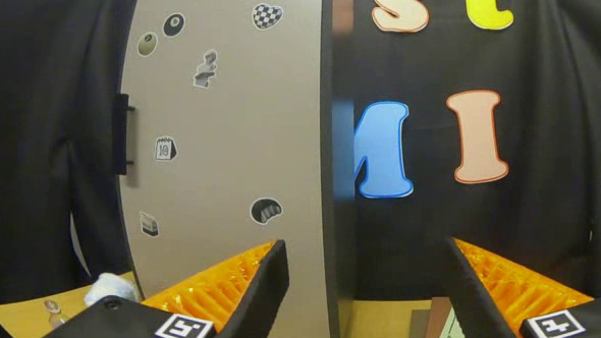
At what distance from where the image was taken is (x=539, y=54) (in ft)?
2.326

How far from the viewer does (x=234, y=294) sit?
0.375 feet

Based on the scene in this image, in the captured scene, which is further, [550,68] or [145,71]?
[550,68]

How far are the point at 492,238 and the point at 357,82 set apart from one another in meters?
0.687

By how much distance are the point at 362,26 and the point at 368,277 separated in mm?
914

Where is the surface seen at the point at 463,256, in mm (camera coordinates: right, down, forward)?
(68, 46, 124)

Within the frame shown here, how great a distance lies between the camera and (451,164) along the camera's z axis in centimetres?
88.2

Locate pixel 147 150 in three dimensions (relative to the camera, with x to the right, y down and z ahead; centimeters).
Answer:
(-24.4, -2.2, 47.7)

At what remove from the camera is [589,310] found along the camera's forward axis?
62 millimetres

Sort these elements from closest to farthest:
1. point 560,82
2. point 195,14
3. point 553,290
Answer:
point 553,290, point 195,14, point 560,82

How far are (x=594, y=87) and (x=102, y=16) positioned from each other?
6.162 feet

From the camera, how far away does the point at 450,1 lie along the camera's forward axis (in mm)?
850

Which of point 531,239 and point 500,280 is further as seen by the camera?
point 531,239

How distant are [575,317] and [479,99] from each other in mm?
938

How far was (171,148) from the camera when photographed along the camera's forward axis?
46.7 centimetres

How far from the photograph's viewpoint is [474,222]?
33.76 inches

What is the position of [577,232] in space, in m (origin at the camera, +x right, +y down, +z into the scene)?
(0.696, 0.239, 0.614)

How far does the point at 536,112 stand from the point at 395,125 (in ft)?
1.407

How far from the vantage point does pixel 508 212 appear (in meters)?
0.798

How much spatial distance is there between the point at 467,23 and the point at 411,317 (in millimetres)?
986

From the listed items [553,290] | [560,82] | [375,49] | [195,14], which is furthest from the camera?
[375,49]

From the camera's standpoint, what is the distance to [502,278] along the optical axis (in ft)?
0.335

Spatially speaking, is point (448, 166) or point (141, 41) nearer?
point (141, 41)
